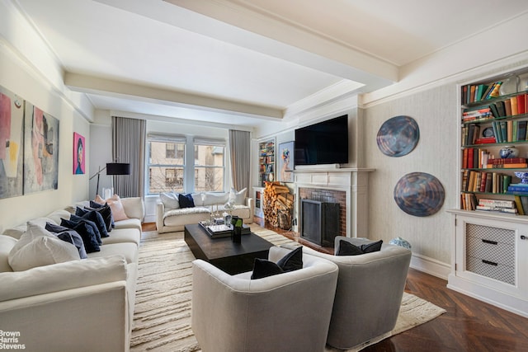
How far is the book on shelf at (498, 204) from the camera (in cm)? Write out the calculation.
Edges: (478, 202), (514, 204)
True size ≈ 36.1 cm
Size in the image = √((514 − 478)² + (204 − 202)²) = 36 px
Focal length ≈ 220 px
Distance = focal length × true size / size in the image = 220 × 36.1 / 36 = 220.6 cm
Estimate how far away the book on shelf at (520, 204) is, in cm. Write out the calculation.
Edges: (516, 195), (521, 215)
True size ≈ 19.5 cm
Size in the image = √((521 − 516)² + (215 − 195)²) = 21 px
Distance = focal length × true size / size in the image = 220 × 19.5 / 21 = 204.3 cm
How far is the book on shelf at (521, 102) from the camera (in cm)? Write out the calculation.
Edges: (521, 94), (523, 113)
True size ≈ 18.7 cm
Size in the image = √((523 − 521)² + (113 − 94)²) = 19 px
Distance = focal length × true size / size in the image = 220 × 18.7 / 19 = 216.5 cm
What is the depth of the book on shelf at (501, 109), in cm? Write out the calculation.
Edges: (499, 101), (502, 116)
True size ≈ 15.8 cm
Size in the image = √((502 − 499)² + (116 − 101)²) = 15 px
Distance = focal length × true size / size in the image = 220 × 15.8 / 15 = 231.7 cm
